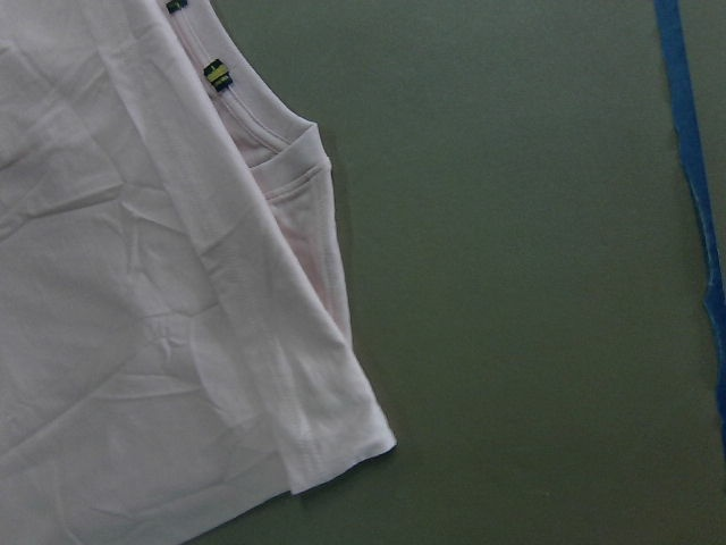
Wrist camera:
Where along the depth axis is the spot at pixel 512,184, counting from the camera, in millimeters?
260
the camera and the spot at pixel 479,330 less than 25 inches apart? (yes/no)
Yes.
